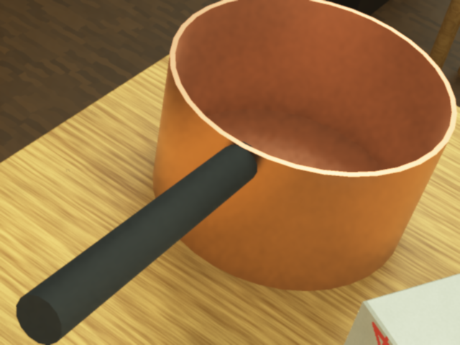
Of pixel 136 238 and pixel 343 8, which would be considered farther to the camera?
pixel 343 8

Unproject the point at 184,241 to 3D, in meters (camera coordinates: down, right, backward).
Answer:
(0.041, -0.027, -0.561)

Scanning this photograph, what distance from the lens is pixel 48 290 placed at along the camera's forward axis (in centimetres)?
35.9

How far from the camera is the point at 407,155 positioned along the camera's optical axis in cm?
61.0

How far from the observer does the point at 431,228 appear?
24.10 inches

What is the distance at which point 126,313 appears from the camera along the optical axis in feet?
1.693

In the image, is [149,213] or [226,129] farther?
[226,129]

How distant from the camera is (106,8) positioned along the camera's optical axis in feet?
6.378

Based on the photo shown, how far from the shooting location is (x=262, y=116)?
2.162ft

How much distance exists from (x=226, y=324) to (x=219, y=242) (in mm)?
47

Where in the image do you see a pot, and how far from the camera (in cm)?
(287, 110), 66.6 cm

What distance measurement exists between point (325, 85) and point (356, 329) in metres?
0.386

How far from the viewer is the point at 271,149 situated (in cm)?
63.4

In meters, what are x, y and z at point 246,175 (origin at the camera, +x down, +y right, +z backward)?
(0.002, 0.008, -0.481)

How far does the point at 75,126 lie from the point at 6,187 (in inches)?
2.92

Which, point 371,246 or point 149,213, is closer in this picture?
point 149,213

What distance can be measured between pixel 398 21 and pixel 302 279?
165.9cm

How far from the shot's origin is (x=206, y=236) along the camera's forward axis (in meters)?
0.543
